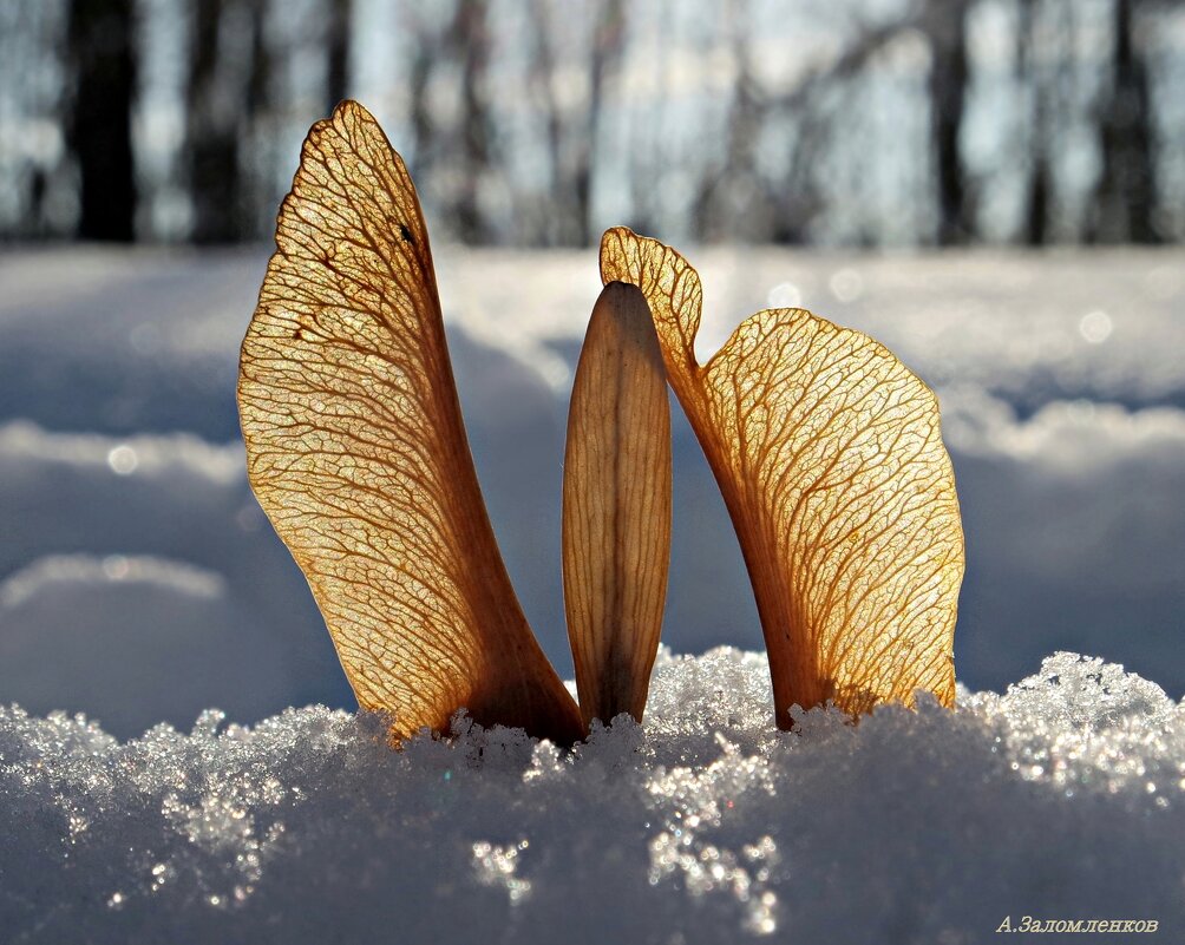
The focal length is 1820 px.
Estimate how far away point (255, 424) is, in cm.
9.9
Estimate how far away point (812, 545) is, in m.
0.101
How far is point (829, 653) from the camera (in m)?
0.101
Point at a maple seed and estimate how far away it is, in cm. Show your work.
Pixel: (380, 452)
Edges: (314, 125), (447, 727)
Span in the image = sqrt((447 - 314)^2 + (727 - 125)^2) = 617 px
Physical span ≈ 3.4 cm
Depth = focal length * physical span / span in the image = 1820 * 3.4 / 617 = 10.0 cm
